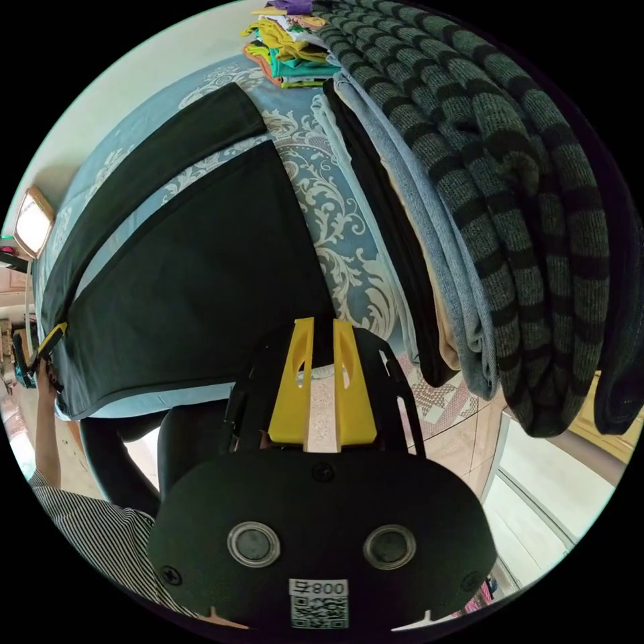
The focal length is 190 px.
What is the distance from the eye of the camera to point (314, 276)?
8.99 inches

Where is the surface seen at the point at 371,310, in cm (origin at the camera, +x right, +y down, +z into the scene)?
(6.1, -2.4, 23.7)

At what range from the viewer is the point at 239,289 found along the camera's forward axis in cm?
22.4

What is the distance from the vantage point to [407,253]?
0.171 metres

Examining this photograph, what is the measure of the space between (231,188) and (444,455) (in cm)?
183.8

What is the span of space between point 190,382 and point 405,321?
0.320 meters

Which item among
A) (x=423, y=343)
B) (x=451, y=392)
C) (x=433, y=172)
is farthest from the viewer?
(x=451, y=392)

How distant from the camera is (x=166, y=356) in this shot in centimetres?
22.7

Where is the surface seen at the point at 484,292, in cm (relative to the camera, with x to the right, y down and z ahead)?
(9.9, -2.2, 9.2)

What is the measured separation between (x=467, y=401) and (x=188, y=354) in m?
1.525

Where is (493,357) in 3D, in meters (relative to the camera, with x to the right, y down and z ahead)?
(0.125, 0.021, 0.105)

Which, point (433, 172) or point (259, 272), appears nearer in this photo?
point (433, 172)

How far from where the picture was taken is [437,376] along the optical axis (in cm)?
18.5

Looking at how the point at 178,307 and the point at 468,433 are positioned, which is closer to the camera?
the point at 178,307

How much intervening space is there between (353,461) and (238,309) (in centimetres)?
22.3

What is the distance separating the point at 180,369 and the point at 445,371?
35.4cm

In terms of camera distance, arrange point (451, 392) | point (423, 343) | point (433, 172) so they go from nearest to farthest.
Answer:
point (433, 172)
point (423, 343)
point (451, 392)

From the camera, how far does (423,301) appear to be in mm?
175

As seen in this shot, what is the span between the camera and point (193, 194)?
20.6cm

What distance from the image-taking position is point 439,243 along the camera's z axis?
0.119 m

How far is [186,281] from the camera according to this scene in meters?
0.220

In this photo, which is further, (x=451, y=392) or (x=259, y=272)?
(x=451, y=392)

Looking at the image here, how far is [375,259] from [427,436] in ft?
4.416
